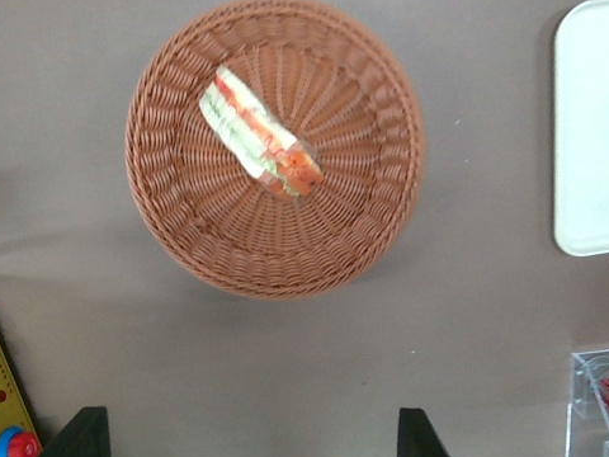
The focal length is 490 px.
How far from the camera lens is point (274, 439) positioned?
2.089ft

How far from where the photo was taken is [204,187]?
54.1 cm

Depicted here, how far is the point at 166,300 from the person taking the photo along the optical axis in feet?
1.922

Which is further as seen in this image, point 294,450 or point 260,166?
point 294,450

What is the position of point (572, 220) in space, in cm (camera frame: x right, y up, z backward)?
(30.3, 0.9, -56.2)

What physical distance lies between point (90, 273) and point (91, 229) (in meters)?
0.055

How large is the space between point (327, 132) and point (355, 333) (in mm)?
243

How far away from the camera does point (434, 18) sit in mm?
513

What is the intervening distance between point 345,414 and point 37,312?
407mm

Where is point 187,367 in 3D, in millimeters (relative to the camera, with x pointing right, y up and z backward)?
(-148, -176, -609)

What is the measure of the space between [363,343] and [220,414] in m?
0.210

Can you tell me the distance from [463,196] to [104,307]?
0.443 m

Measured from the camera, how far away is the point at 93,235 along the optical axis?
1.855 feet

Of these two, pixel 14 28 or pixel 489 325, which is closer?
pixel 14 28

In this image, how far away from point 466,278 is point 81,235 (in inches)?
17.84

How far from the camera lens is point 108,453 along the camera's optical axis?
0.147 metres

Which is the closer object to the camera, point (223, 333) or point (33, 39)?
point (33, 39)

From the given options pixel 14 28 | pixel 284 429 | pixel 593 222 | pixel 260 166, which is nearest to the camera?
pixel 260 166

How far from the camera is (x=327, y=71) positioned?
51.0 cm

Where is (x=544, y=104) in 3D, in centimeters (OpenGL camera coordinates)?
(25.5, 13.1, -53.4)

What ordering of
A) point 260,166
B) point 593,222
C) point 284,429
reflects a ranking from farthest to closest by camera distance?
point 284,429, point 593,222, point 260,166

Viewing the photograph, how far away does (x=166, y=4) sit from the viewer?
0.507 meters

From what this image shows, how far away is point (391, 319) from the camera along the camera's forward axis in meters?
0.594
